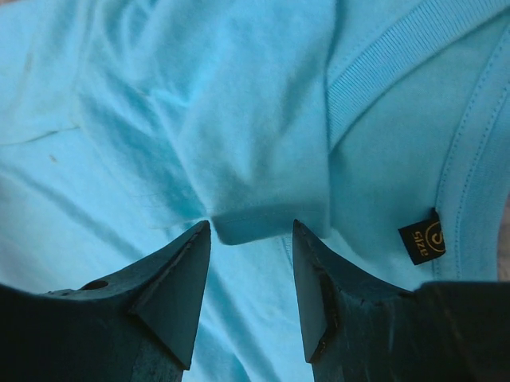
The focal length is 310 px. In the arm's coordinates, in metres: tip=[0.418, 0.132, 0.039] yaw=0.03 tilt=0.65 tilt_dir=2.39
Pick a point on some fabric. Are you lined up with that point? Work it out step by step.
Fabric: pixel (347, 117)
Where the gripper would land if it went straight down: (260, 218)
Error right in the picture ~ 0.036 m
Error up in the picture ~ 0.052 m
Picture right, in the arm's axes = (cos(yaw), sin(yaw)) = (cos(0.03), sin(0.03)) = (1.000, 0.030)
Picture up, in the arm's axes = (-sin(yaw), cos(yaw)) = (-0.030, 1.000)
Move = error right * picture right + error up * picture up = 0.036 * (1.000, 0.030) + 0.052 * (-0.030, 1.000) = (0.034, 0.053) m
New position = tip + move = (0.418, 0.132) + (0.034, 0.053) = (0.452, 0.185) m
Length of the move = sqrt(0.034**2 + 0.053**2) = 0.063 m
Lined up (within 0.02 m)? 0.063 >= 0.02, so no
